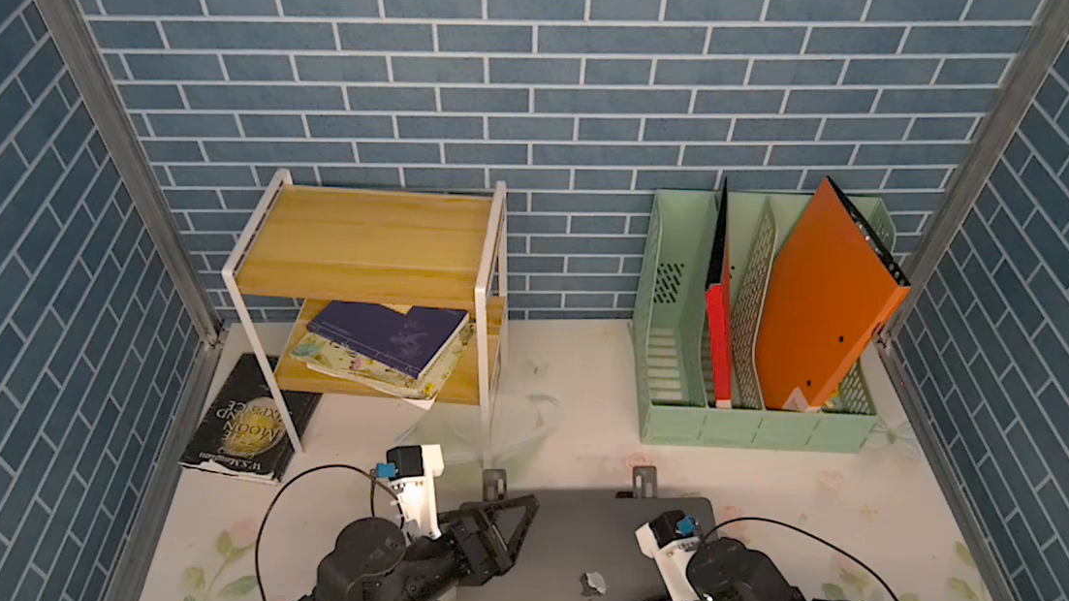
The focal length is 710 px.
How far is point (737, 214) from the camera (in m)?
1.04
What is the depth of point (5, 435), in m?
0.78
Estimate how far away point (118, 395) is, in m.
1.00
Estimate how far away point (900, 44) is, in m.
0.91
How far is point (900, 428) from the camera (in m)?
1.11
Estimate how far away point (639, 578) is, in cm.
85.4
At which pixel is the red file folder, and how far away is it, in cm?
(718, 282), 86.4 cm
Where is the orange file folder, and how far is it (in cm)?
(852, 292), 87.8 cm
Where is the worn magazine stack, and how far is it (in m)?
(311, 349), 0.965 m
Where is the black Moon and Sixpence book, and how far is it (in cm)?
(242, 427), 107.3 cm
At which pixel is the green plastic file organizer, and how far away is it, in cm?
(763, 321), 104.9 cm
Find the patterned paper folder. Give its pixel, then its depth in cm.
(762, 244), 106.6 cm
